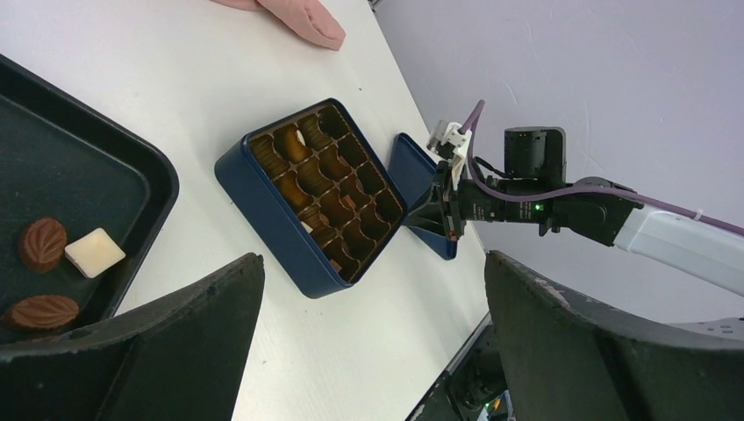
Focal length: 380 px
1. Hauling the brown gridded insert over to the white square, which side of the brown gridded insert is the trailing side, left or right?
right
2. Suppose a person claims the white square is closer to the lens than the brown gridded insert. Is that person right or wrong?
right
3. Suppose the white square was the goal and the gripper had been traveling to the right as the camera sees it. Has it overshot or stopped short?
overshot
4. To stretch a string straight from the camera to one object, which needs the longer string, the white square or the brown gridded insert?
the brown gridded insert
5. Suppose the black tray located at (86,175) moved straight down the image without any sideways drift. Would it end up in the right half of the frame?
no
